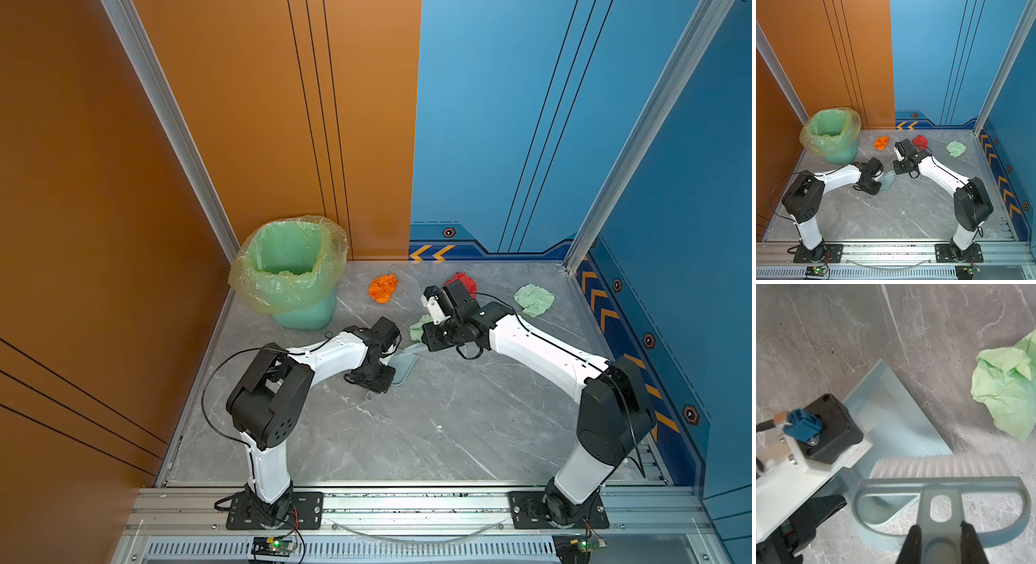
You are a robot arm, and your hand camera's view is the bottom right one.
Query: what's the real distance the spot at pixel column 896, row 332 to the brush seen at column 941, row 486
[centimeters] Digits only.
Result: 18.8
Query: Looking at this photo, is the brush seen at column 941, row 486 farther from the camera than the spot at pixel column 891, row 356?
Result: no
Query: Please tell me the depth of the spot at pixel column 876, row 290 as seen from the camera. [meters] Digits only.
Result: 0.264
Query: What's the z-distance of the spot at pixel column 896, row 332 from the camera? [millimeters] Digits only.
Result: 251
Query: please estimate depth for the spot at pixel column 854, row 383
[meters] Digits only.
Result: 0.272
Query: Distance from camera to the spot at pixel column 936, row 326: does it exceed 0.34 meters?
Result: no
